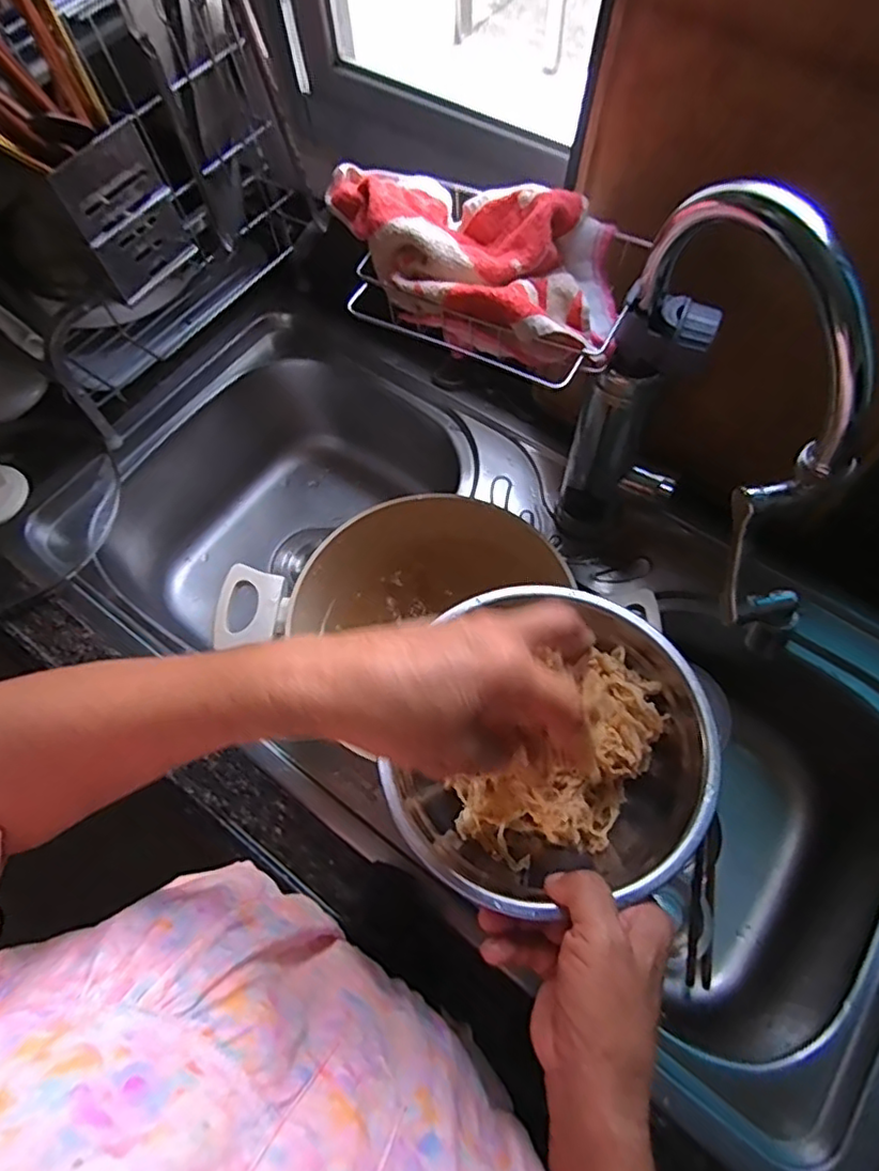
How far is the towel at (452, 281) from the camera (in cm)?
42.8
